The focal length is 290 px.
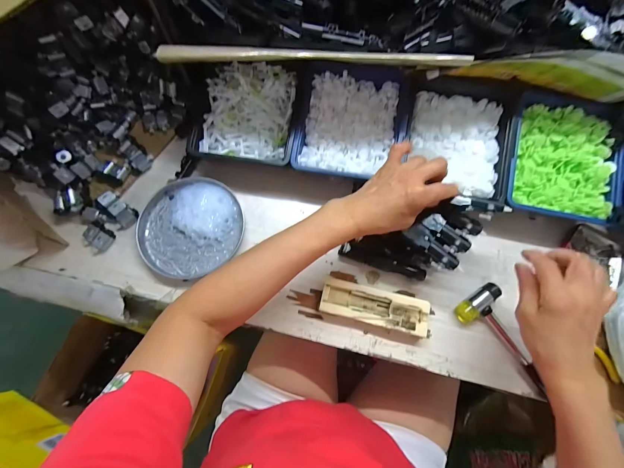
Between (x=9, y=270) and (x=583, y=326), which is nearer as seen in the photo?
(x=583, y=326)

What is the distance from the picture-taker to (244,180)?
44.0cm

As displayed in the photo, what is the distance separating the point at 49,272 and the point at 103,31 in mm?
357

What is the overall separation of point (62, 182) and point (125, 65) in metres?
0.201

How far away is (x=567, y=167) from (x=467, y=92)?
17.1cm

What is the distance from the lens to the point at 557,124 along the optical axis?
0.400m

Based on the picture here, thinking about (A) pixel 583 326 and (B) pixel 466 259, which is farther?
(B) pixel 466 259

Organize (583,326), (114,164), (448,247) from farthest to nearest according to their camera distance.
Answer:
1. (114,164)
2. (448,247)
3. (583,326)

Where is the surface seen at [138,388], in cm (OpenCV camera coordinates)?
(-12.2, 10.9, 20.7)

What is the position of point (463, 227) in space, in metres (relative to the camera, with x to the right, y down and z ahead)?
(0.185, -0.008, 0.359)

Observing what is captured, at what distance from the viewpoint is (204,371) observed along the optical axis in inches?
10.68

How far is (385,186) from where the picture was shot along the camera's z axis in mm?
306

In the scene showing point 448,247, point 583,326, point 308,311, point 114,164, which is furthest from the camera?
point 114,164

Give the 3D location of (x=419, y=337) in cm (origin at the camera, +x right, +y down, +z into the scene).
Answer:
(14.1, 13.5, 38.3)

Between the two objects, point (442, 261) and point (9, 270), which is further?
point (9, 270)

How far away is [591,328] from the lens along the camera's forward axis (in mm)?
275

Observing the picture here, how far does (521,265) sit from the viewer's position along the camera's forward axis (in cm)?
31.8

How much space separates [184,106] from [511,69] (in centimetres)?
47.3

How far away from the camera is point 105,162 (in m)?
0.442

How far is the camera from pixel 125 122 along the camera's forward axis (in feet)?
1.450

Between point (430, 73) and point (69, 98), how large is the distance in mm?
489

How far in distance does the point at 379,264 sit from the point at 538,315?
17.6cm

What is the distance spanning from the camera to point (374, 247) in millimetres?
391
